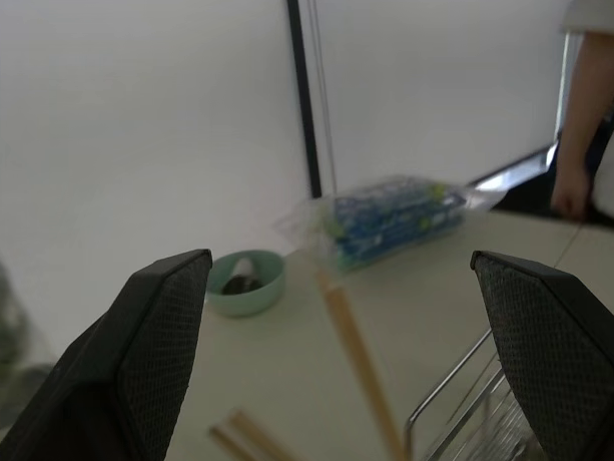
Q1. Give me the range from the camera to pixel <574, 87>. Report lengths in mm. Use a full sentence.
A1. In this image, the depth of pixel <574, 87> is roughly 798 mm.

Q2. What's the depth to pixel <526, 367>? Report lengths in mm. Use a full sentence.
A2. From the viewpoint of this photo, pixel <526, 367> is 80 mm away.

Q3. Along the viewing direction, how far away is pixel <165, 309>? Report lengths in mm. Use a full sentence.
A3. Pixel <165, 309> sits 72 mm from the camera.

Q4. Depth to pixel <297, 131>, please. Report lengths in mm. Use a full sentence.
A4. Pixel <297, 131> has a depth from the camera of 766 mm.

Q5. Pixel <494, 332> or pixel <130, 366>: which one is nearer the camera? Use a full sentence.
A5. In the depth comparison of pixel <494, 332> and pixel <130, 366>, the closer one is pixel <130, 366>.

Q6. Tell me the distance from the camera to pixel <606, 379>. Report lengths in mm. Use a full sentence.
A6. Judging by eye, pixel <606, 379> is 61 mm from the camera.

